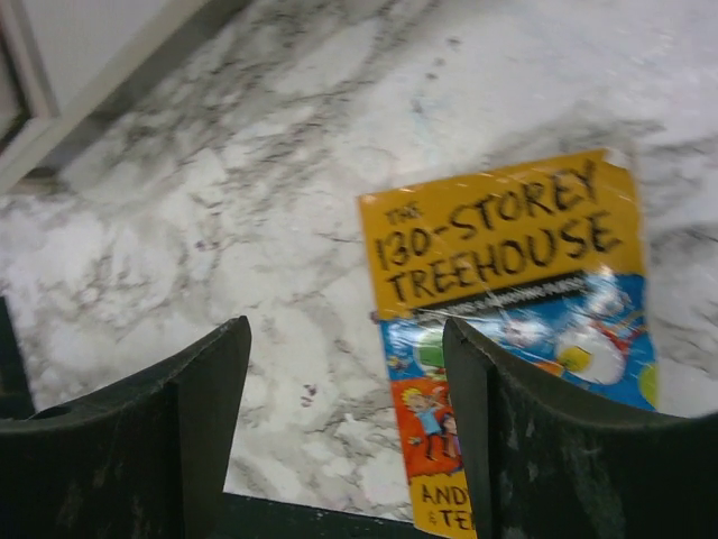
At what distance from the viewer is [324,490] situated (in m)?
0.318

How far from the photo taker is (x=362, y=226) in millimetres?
237

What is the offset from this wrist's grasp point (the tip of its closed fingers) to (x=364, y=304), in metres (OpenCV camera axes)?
(0.007, 0.000, 0.122)

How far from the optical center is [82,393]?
1.536 ft

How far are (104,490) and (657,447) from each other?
7.5 centimetres

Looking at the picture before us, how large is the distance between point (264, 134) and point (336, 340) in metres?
0.142

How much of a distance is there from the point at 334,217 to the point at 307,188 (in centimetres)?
2.6

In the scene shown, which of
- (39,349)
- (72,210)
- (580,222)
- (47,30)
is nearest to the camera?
(580,222)

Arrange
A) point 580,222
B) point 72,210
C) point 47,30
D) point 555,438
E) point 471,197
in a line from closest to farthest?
point 555,438, point 580,222, point 471,197, point 47,30, point 72,210

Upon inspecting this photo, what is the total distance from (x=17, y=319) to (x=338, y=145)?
19.00 inches

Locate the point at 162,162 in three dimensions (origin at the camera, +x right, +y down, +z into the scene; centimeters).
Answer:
(-15.4, -8.5, 33.6)

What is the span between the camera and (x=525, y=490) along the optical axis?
75 mm

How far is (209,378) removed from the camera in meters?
0.111

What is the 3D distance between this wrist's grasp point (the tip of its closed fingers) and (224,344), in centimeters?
4.2

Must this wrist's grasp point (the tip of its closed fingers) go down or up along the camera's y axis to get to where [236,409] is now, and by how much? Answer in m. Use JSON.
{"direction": "down", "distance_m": 0.023}

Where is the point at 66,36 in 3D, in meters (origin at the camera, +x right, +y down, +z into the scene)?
(-0.178, -0.142, 0.262)

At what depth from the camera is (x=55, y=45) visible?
26.9 cm

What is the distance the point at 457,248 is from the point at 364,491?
190 mm

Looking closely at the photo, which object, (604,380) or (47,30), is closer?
(604,380)

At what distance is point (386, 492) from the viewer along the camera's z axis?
29.1 cm

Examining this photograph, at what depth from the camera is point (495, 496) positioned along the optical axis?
0.303ft

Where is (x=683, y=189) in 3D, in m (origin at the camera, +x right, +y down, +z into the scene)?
(0.135, -0.035, 0.183)

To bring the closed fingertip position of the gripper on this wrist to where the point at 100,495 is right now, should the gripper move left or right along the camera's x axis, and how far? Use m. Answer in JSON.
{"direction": "left", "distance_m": 0.034}

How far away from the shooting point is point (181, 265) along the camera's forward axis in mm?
348

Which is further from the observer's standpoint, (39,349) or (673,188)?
(39,349)

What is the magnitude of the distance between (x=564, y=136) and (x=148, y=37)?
223 millimetres

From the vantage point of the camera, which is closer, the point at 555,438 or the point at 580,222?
the point at 555,438
